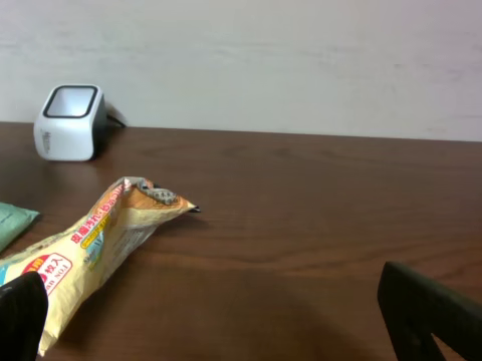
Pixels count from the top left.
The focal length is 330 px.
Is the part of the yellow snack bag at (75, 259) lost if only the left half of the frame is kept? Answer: no
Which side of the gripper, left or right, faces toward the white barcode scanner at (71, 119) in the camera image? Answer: left
